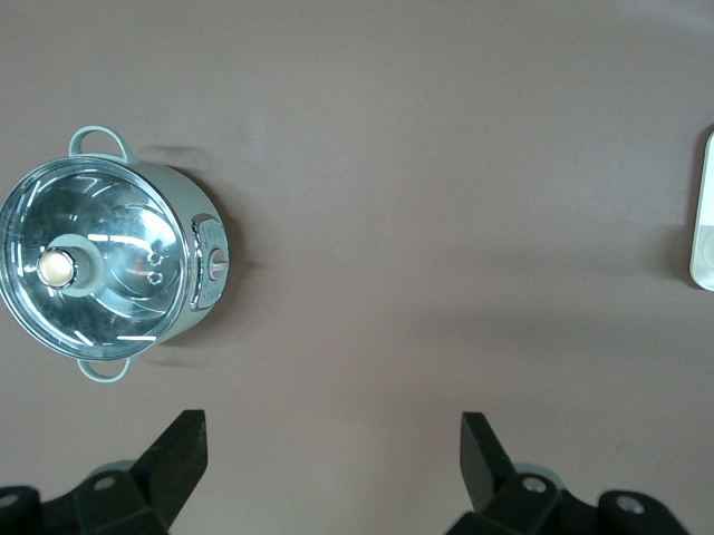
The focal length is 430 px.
<question>What's the distance from my viewpoint to the surface at <546, 329> (inches)?</question>
<answer>23.9 inches.</answer>
<question>From the camera, how far is the surface at <548, 42> (inches)?</question>
<answer>21.7 inches.</answer>
<question>Note to self: check how much farther the surface at <562, 367> is from the camera than the surface at <84, 289>. Answer in inches.</question>
<answer>5.2 inches.</answer>
